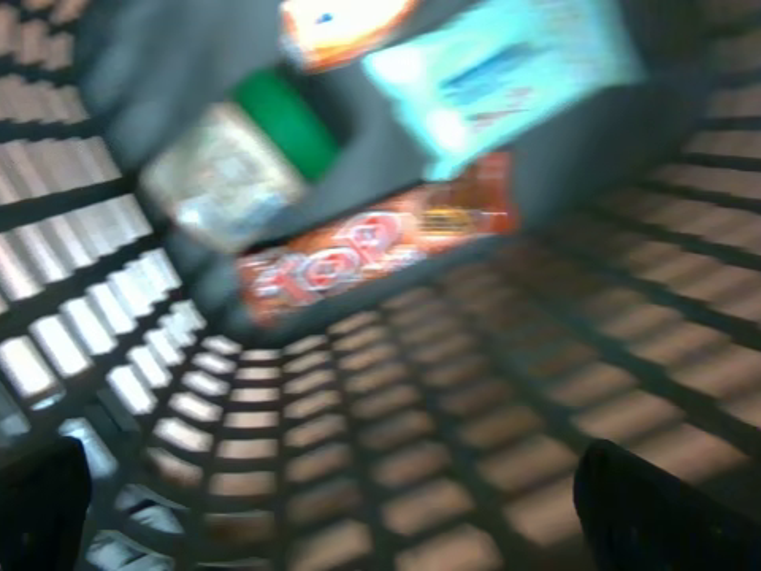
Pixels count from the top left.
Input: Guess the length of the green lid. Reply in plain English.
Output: At its longest, the green lid measures roughly 0.060 metres.
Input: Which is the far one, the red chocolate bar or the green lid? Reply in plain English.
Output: In terms of distance to the camera, between the red chocolate bar and the green lid the larger belongs to the red chocolate bar.
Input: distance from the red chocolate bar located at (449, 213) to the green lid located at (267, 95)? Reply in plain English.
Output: The green lid located at (267, 95) lies at a distance from the red chocolate bar located at (449, 213) of about 0.131 metres.
